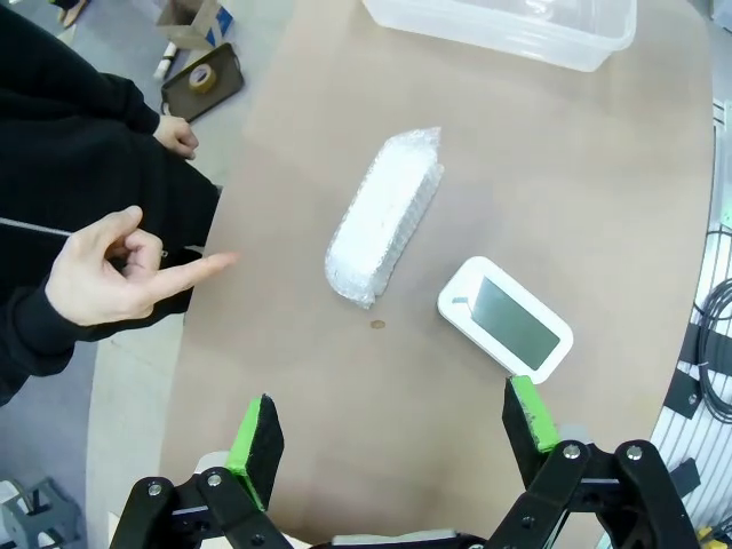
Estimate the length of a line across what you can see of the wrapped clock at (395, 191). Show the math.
True size ≈ 16.8 cm
Edge pixels: (341, 295), (429, 128)
Apparent size = √((429 - 341)² + (295 - 128)²) = 189 px
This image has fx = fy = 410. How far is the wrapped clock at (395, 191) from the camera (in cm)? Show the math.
Depth = focal length × true size / apparent size = 410 × 16.8 / 189 = 36.4 cm
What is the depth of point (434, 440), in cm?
39.8
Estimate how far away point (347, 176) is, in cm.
41.0
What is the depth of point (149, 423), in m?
1.35
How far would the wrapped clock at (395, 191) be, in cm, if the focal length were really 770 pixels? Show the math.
Depth = focal length × true size / apparent size = 770 × 16.8 / 189 = 68.4 cm
